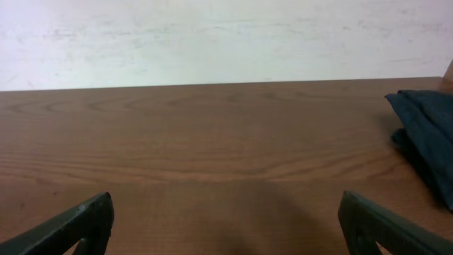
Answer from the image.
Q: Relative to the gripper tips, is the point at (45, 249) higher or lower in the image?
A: In the image, the point at (45, 249) appears lower than the gripper tips.
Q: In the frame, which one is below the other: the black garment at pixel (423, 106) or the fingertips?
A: The fingertips appear below the black garment at pixel (423, 106) in the frame.
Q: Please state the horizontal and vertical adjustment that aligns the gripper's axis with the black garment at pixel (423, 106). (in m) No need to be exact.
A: Move the gripper 0.28 m to the right and 0.04 m down.
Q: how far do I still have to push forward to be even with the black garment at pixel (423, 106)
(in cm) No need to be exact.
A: 23 cm more.
